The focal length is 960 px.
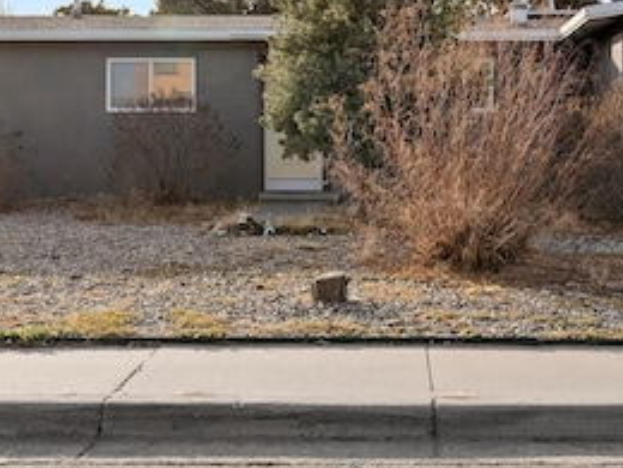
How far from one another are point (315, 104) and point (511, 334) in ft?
22.0

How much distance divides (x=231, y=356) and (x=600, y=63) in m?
11.5

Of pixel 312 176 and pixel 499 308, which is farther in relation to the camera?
pixel 312 176

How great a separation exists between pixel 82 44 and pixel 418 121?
397 inches

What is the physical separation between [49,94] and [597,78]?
958 centimetres

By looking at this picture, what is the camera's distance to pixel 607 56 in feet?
50.2

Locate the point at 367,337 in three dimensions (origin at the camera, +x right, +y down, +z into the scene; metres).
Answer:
(0.40, 0.70, 6.66)

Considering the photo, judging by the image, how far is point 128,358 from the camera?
635 centimetres

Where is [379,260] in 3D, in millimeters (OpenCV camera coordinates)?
(688, 256, 9549)

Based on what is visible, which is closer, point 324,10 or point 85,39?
point 324,10

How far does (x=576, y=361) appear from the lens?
6.06 m

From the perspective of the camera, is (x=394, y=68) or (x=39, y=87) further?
(x=39, y=87)

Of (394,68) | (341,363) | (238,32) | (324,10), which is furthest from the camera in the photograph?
(238,32)

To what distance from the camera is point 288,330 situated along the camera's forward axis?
6847 millimetres

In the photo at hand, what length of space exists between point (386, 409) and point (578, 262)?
15.9 ft

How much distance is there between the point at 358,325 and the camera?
6987mm

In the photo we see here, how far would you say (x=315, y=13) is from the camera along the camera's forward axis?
13.3 metres

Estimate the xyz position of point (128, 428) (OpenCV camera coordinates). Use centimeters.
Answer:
(-96, 103, 533)

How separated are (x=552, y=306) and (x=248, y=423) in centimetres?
325

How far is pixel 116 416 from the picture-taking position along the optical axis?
17.6ft

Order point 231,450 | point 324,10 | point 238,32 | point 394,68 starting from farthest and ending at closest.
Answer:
point 238,32
point 324,10
point 394,68
point 231,450

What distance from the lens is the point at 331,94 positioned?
12.2m

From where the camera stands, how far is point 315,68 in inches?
518
